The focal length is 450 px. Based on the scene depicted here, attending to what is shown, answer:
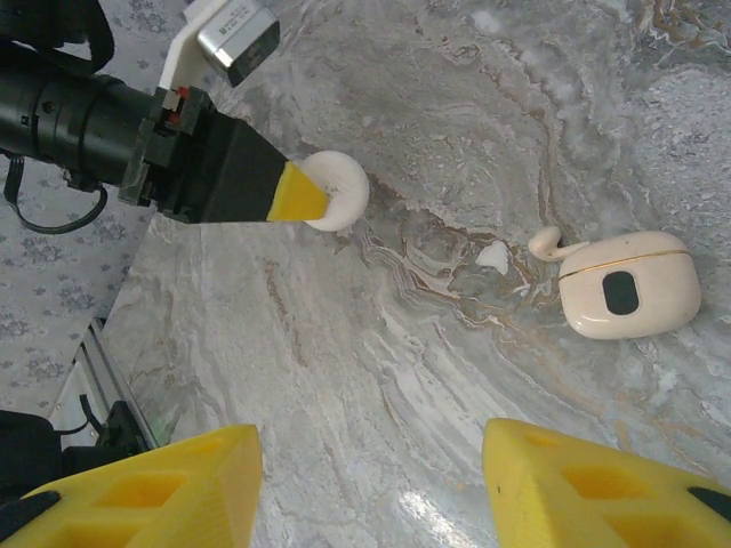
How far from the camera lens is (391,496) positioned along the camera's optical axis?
25.9 cm

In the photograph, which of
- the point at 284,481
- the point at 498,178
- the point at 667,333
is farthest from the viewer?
the point at 284,481

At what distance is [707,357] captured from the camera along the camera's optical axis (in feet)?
0.595

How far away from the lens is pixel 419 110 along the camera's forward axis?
13.17 inches

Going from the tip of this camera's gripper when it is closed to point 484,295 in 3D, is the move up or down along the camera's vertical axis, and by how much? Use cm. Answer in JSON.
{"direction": "up", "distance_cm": 2.4}

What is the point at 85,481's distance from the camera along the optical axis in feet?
0.222

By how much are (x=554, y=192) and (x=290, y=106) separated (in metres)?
0.311

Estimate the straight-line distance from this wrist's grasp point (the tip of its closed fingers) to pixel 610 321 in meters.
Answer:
0.141

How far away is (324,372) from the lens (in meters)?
0.322

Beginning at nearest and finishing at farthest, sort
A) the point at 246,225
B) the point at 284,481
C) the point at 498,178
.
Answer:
the point at 498,178 < the point at 284,481 < the point at 246,225

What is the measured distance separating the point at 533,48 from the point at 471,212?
0.372 feet

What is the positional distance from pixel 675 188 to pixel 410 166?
167mm

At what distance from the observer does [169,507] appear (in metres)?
0.061

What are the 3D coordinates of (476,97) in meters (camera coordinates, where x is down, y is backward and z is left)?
(-0.120, -0.301, -0.074)

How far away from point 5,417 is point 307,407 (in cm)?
28.2

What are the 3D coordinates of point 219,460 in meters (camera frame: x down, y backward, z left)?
(0.031, -0.074, 0.024)

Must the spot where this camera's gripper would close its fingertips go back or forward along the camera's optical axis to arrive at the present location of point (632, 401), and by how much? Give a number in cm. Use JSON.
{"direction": "forward", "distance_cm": 10.1}

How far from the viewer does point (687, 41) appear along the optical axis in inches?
8.71

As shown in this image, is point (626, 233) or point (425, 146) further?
point (425, 146)

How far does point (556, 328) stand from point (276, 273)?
24.6cm

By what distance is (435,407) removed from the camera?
257mm

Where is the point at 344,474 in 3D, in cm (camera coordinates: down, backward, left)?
(12.9, -28.6, 1.5)

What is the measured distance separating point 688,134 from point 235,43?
230 mm

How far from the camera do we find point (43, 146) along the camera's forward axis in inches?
9.11

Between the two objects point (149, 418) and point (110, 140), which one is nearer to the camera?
point (110, 140)

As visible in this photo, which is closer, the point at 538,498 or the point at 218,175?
the point at 538,498

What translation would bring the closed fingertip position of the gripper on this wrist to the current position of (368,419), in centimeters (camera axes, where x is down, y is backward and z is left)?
(5.8, -19.2, 0.0)
